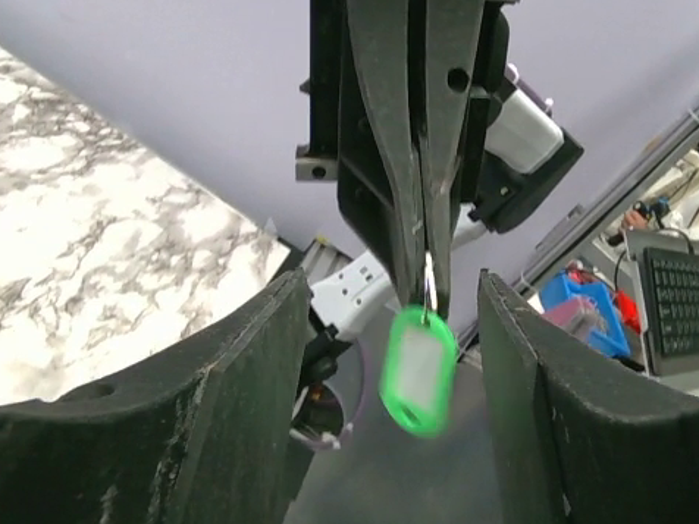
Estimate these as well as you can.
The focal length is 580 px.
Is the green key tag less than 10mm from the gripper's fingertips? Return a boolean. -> false
